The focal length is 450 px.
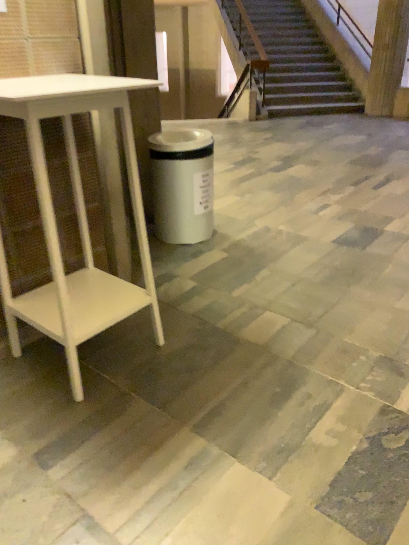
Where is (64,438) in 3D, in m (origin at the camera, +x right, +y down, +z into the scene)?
(-0.51, 0.63, 1.67)

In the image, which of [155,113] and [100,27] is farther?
[155,113]

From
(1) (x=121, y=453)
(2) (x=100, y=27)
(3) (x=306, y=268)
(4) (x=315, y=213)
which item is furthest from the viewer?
(4) (x=315, y=213)

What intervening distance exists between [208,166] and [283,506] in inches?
89.0

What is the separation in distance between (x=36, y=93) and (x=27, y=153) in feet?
1.27

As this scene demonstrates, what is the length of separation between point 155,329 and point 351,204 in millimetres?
2454

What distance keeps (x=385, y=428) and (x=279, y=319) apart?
80cm

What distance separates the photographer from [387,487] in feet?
4.84

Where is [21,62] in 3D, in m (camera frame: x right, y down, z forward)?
(-0.73, -0.82, 1.82)

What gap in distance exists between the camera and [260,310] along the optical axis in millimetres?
2439

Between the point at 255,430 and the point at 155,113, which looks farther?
the point at 155,113

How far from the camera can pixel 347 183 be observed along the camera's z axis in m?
4.44

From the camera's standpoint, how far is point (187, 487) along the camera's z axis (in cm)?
148

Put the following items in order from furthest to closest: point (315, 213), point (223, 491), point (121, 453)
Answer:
point (315, 213) → point (121, 453) → point (223, 491)

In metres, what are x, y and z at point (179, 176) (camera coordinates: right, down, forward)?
(-0.16, -0.60, 3.02)

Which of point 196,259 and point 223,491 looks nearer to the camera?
point 223,491

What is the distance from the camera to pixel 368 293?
2574 millimetres

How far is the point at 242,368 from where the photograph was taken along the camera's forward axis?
2018 millimetres

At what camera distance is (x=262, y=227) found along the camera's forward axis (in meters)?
3.50

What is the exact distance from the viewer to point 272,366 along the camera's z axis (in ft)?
6.65

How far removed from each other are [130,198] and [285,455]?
133 cm

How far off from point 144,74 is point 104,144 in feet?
4.00

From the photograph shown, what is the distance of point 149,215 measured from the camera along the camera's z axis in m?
3.54
